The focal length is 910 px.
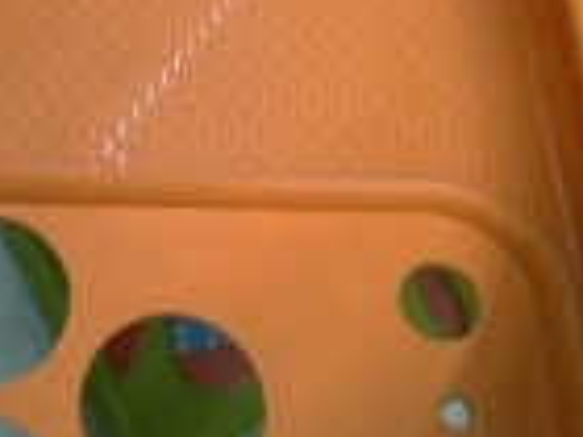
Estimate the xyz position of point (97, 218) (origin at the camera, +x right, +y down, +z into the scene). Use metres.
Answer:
(-0.017, 0.000, 0.078)

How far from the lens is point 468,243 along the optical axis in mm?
86

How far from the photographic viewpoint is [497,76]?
91 mm

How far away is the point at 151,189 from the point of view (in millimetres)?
80

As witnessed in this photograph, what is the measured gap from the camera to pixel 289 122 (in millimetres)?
85

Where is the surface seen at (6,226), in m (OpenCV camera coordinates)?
(-0.054, 0.002, 0.167)

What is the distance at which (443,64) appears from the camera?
0.091 m

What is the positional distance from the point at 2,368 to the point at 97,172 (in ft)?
0.320

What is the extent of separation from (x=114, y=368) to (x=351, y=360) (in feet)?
0.290

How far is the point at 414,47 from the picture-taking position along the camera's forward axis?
9.1 cm

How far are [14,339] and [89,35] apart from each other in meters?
0.097

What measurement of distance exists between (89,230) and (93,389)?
0.085 metres

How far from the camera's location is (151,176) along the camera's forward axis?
0.080m

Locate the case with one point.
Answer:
(210,27)

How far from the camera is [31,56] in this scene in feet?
0.270
